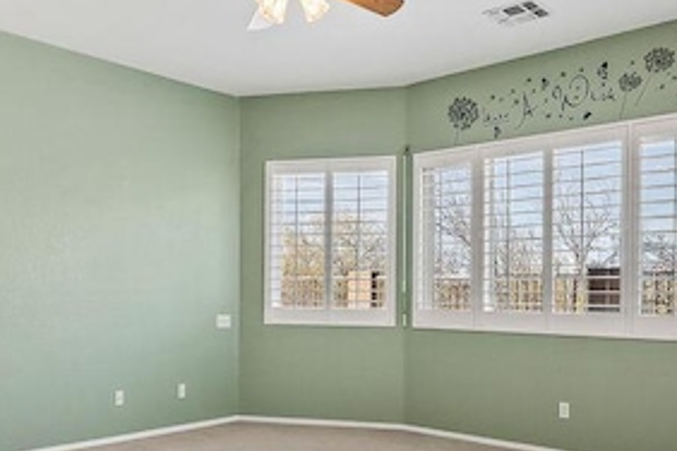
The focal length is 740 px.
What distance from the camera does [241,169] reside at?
23.1 feet

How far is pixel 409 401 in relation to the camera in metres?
6.47

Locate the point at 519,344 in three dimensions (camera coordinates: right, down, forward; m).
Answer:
(1.41, 0.95, 5.84)

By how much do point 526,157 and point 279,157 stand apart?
87.5 inches

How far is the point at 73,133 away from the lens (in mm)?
5724

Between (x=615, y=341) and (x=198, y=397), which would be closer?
(x=615, y=341)

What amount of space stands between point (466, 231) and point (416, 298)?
722 millimetres

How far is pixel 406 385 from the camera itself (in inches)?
256

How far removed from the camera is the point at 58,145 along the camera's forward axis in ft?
18.4

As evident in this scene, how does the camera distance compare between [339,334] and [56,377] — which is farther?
[339,334]

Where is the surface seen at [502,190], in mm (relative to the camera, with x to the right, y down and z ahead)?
(1303, -253, 6098)

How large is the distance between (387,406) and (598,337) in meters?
1.97

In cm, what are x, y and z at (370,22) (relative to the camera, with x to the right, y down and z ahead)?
(21, -134, 524)

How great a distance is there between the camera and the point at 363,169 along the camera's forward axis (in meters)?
6.75

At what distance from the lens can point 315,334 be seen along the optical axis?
6.69 metres

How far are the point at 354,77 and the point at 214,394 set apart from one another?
306cm

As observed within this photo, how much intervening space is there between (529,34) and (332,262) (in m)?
2.49

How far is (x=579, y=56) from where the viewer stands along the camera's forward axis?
19.0ft

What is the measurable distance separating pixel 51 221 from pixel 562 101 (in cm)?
395

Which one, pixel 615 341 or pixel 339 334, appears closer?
pixel 615 341

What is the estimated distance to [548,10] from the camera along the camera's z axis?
510cm
